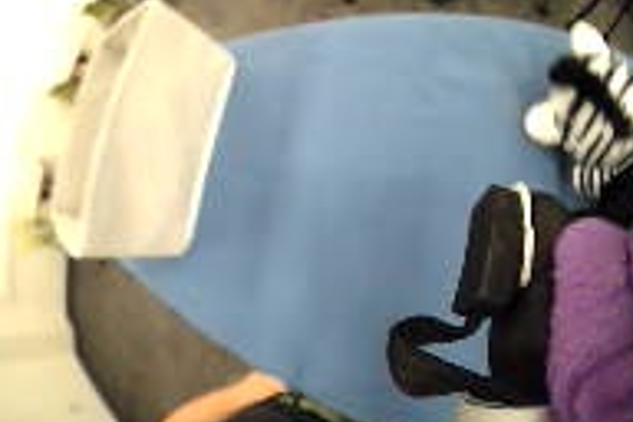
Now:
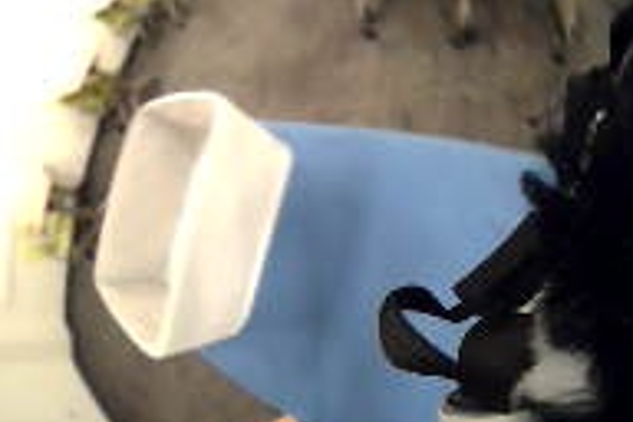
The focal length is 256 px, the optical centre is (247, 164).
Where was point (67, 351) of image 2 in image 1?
[69, 344]
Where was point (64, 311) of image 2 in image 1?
[65, 304]
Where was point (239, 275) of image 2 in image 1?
[178, 181]
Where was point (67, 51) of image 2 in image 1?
[58, 44]
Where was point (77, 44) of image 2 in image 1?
[67, 37]
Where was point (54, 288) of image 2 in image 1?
[54, 281]
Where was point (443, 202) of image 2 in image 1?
[390, 73]
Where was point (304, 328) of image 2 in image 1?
[250, 238]
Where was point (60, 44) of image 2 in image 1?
[51, 38]
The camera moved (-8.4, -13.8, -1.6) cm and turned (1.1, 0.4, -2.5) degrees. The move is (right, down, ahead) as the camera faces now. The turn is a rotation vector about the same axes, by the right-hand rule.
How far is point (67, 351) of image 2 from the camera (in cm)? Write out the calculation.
Match in image 1: (69, 344)
Lens distortion: too large to triangulate
Depth ≈ 211.7 cm
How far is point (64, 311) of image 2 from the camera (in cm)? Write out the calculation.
Match in image 1: (65, 304)
Lens distortion: too large to triangulate
Depth ≈ 228.1 cm
